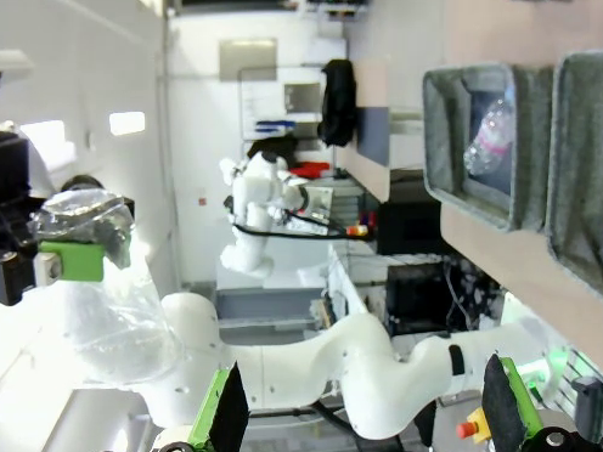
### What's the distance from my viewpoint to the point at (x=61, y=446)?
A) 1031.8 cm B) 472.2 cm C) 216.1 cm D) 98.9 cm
C)

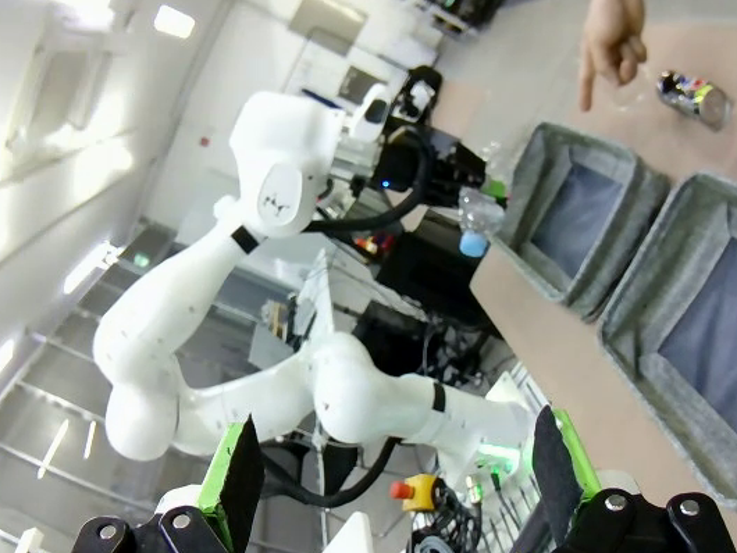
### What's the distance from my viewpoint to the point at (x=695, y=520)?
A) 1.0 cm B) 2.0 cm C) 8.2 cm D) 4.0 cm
C)

